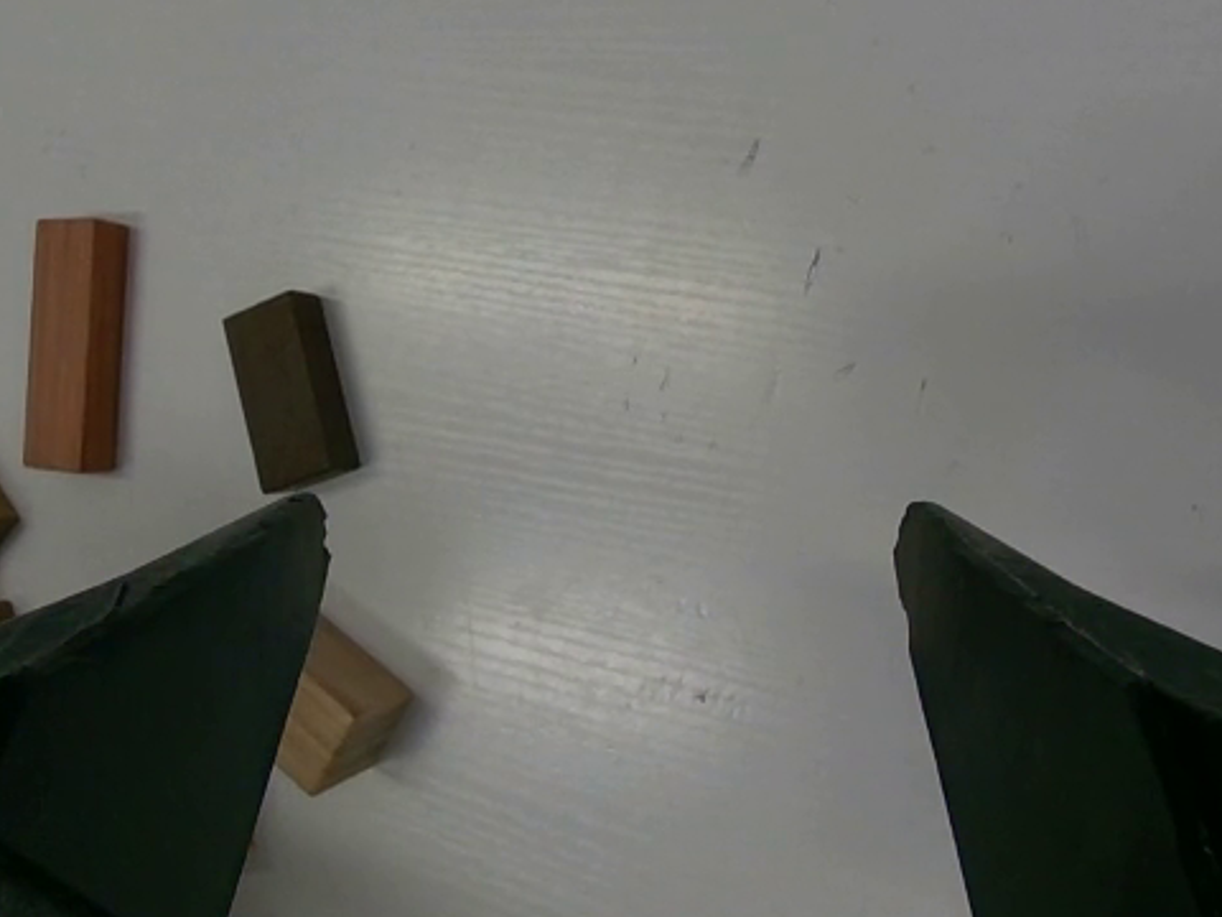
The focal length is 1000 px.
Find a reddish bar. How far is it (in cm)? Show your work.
Position in the image: (72, 342)
Endpoints: (68, 472), (84, 218)
Apparent span = √((84 - 68)² + (472 - 218)²) = 255 px
True span ≈ 8.9 cm
Distance = focal length · true span / apparent span = 1000 · 8.9 / 255 = 34.9 cm
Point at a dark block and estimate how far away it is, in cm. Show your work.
Position in the image: (291, 388)
Endpoints: (242, 402), (339, 379)
Apparent span = √((339 - 242)² + (402 - 379)²) = 100 px
True span ≈ 3.2 cm
Distance = focal length · true span / apparent span = 1000 · 3.2 / 100 = 32.0 cm
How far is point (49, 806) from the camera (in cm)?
8.3
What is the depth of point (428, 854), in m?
0.308
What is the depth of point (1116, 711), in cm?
7.9
